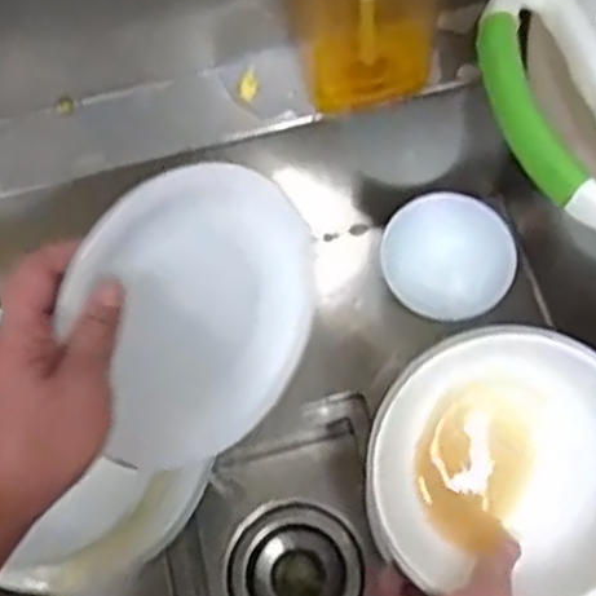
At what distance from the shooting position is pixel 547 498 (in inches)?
23.86

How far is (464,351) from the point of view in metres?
0.58

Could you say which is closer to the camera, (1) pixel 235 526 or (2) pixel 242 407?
(2) pixel 242 407

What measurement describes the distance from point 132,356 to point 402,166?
11.92 inches

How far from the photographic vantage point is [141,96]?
0.64 meters

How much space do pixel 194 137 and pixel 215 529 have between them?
1.182 feet

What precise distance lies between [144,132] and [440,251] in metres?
0.27

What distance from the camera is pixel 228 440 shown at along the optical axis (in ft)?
2.00

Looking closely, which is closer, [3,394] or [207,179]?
[3,394]

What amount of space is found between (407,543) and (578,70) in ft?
1.03

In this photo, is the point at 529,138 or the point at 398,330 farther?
the point at 398,330

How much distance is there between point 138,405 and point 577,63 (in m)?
0.33

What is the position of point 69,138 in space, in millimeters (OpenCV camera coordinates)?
(-164, -114, 640)

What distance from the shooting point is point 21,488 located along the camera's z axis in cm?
45.2

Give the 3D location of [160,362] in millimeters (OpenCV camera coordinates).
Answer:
(-87, 41, 574)

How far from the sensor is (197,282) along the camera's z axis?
1.866ft

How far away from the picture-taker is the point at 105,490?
0.60 metres

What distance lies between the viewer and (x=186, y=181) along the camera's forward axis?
1.737 feet

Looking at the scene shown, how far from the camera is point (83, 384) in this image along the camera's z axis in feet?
1.57

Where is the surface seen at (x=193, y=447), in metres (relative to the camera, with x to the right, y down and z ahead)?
(-0.069, 0.099, 0.602)

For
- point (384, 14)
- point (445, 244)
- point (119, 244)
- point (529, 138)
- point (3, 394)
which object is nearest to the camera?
point (529, 138)

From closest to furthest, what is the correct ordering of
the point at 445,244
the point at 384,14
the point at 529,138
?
the point at 529,138 → the point at 384,14 → the point at 445,244

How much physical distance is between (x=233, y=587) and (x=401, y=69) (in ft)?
1.53
